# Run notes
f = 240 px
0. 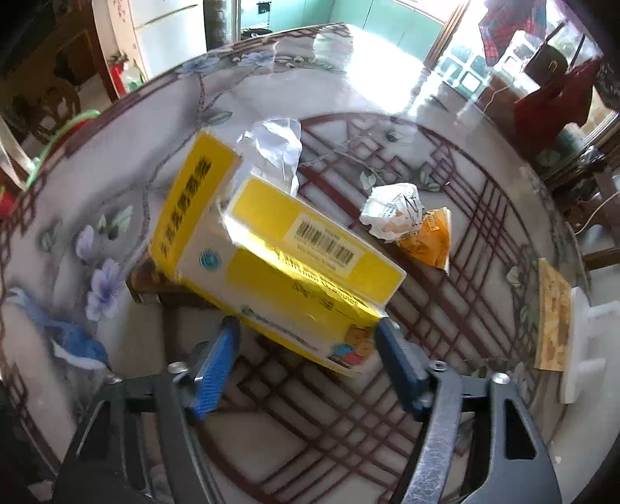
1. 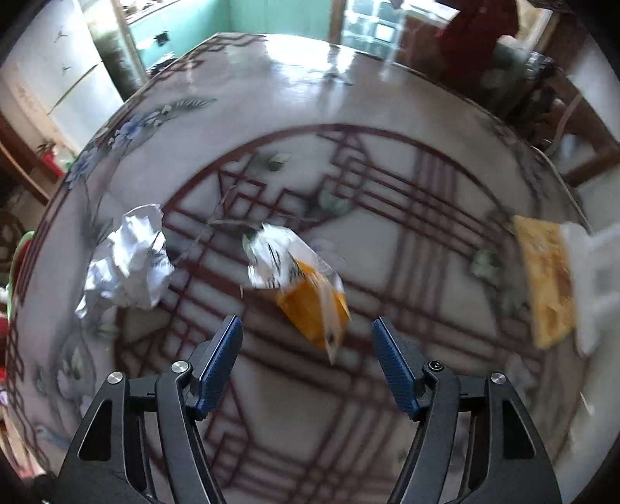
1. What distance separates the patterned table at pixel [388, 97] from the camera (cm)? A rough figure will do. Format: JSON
{"answer_cm": 25}
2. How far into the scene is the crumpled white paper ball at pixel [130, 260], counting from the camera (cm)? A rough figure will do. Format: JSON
{"answer_cm": 11}
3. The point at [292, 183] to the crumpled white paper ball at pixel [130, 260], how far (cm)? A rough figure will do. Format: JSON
{"answer_cm": 14}
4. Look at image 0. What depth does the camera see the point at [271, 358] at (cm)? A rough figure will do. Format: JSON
{"answer_cm": 14}
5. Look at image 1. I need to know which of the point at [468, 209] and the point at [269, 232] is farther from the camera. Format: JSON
{"answer": "point at [468, 209]"}
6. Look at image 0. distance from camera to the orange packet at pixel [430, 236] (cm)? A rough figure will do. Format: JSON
{"answer_cm": 15}
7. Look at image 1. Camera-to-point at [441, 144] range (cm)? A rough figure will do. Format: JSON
{"answer_cm": 22}
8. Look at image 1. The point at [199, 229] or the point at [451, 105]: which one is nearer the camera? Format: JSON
{"answer": "point at [199, 229]"}
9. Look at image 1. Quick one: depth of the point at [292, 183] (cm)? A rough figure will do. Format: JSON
{"answer_cm": 19}
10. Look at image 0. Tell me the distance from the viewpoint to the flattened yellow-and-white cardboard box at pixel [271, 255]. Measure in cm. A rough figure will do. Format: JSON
{"answer_cm": 11}
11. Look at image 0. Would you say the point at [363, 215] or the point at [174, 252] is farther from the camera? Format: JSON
{"answer": "point at [363, 215]"}
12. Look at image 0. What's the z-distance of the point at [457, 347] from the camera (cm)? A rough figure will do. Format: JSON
{"answer_cm": 16}
